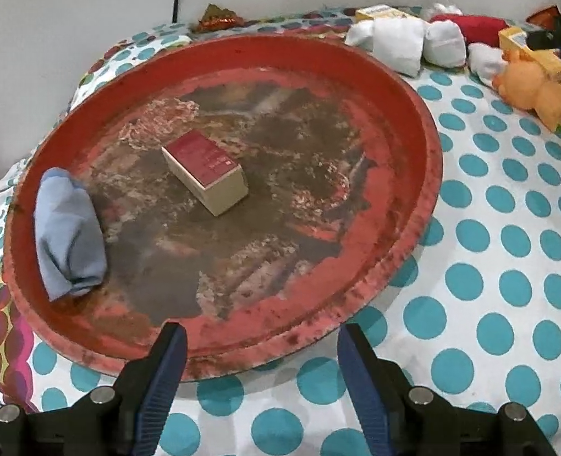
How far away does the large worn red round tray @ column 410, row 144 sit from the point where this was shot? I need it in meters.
0.22 m
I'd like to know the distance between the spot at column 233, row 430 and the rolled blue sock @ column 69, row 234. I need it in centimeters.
15 cm
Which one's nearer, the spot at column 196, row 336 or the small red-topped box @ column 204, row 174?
the spot at column 196, row 336
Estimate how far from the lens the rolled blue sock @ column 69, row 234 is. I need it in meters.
0.18 m
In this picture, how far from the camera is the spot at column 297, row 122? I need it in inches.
11 in
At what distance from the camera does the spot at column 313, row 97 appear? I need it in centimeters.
29 cm
